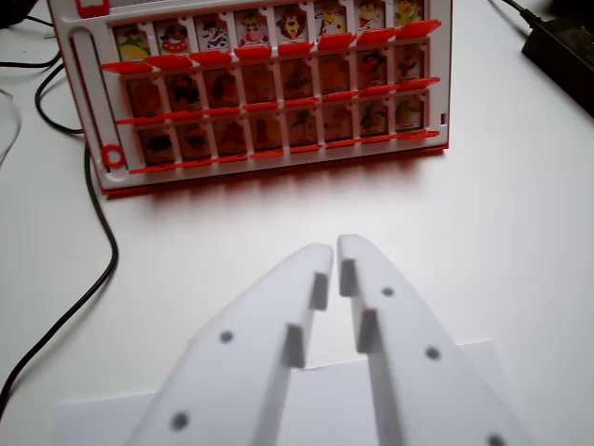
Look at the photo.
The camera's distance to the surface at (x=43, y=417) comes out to 8.2 in.
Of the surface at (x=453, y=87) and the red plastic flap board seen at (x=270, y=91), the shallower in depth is the red plastic flap board seen at (x=270, y=91).
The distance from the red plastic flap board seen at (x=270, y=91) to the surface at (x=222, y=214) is 4.4 in.
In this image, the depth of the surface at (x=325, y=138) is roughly 11.2 in.
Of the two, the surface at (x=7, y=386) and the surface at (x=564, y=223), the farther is the surface at (x=564, y=223).
